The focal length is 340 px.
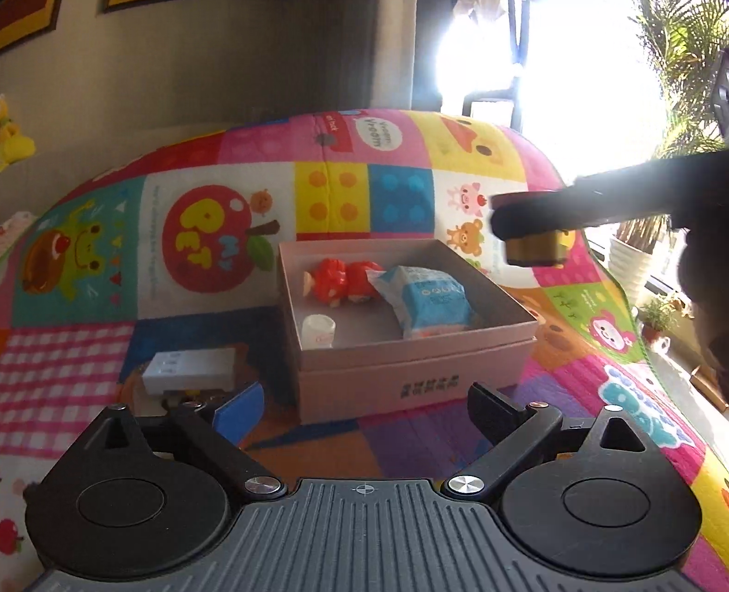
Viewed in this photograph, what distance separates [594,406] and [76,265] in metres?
0.59

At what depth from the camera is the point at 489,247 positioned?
1.726 ft

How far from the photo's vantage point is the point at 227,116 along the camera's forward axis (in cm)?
103.0

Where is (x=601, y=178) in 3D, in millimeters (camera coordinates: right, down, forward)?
(87, -44, 100)

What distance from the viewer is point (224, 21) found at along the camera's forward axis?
84.8 centimetres

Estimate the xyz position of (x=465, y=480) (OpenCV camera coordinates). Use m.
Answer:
(0.021, 0.038, 0.062)

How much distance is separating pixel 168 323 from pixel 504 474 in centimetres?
36.6

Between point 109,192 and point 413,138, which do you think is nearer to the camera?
point 109,192

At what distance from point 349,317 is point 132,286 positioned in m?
0.26

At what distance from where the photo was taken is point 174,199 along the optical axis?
1.203ft

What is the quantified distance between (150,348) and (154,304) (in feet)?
0.23

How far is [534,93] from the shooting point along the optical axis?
2.10 meters

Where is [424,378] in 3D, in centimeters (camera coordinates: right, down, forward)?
(4.4, 6.1, 24.7)

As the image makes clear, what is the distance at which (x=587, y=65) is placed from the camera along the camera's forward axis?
61.90 inches

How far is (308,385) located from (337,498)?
0.17 m

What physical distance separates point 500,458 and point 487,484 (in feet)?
0.03

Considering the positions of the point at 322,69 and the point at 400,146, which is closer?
the point at 400,146

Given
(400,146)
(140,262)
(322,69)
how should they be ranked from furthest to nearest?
(322,69) > (400,146) > (140,262)

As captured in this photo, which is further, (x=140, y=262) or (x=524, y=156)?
(x=524, y=156)

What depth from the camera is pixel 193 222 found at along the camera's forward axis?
0.37 metres

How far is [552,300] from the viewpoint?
1.704ft

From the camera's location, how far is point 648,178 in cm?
8.5

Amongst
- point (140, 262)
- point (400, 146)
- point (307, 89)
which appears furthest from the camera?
point (307, 89)
